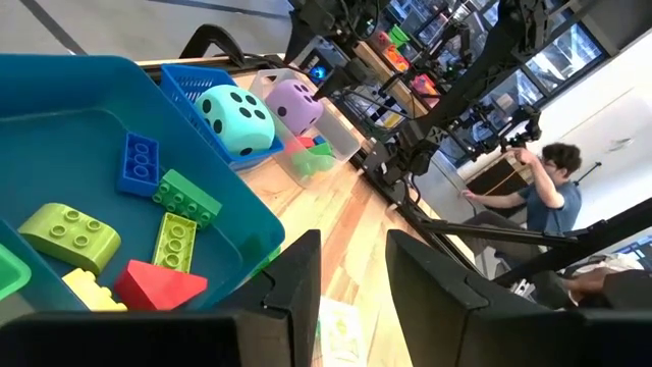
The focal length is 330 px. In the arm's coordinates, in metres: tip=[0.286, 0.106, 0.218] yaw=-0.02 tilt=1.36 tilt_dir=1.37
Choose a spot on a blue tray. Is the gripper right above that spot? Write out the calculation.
Blue tray: pixel (220, 194)
Going straight down, the gripper lands: below the image
Gap right in the image ≈ -0.012 m
Gap up in the image ≈ 0.206 m
Image right, in the arm's axes = (cos(yaw), sin(yaw)) = (cos(-0.02), sin(-0.02)) = (1.000, -0.020)
Image up, in the arm's axes = (-sin(yaw), cos(yaw)) = (0.020, 1.000)
Move = gap right × image right + gap up × image up = -0.012 × (1.000, -0.020) + 0.206 × (0.020, 1.000) = (-0.008, 0.206) m
New position = tip + move = (0.286, 0.106) + (-0.008, 0.206) = (0.278, 0.312) m
Distance to move = √((-0.008)² + 0.206²) = 0.206 m
Lined up (within 0.02 m)? 0.206 ≥ 0.02, so no
